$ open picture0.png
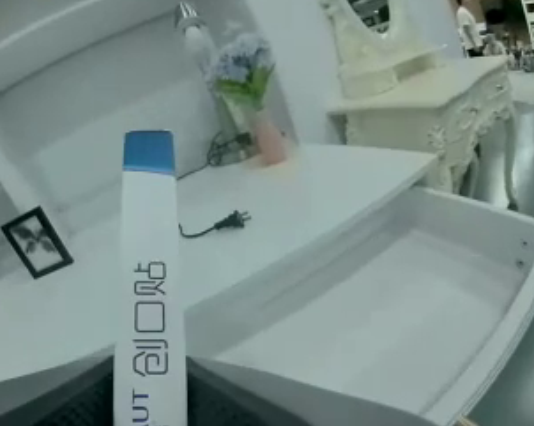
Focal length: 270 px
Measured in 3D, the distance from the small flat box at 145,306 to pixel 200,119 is 32.1 inches.
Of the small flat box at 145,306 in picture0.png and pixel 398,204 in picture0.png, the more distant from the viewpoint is pixel 398,204 in picture0.png.
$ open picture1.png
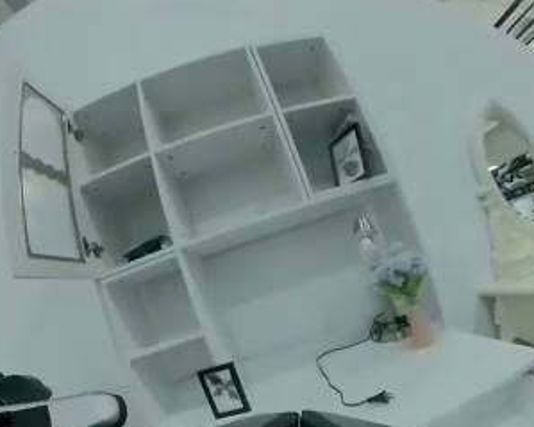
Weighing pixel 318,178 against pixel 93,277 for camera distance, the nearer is pixel 93,277.
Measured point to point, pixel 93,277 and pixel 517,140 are 77.8 inches apart.
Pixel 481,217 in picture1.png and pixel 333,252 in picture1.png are 28.5 inches apart.
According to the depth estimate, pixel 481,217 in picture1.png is 39.6 inches from the camera.
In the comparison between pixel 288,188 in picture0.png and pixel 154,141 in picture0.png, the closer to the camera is pixel 154,141 in picture0.png.
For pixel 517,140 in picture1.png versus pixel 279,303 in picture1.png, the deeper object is pixel 517,140 in picture1.png.
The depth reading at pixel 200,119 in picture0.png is 32.0 inches.
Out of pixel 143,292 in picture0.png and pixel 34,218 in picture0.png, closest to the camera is pixel 143,292 in picture0.png.
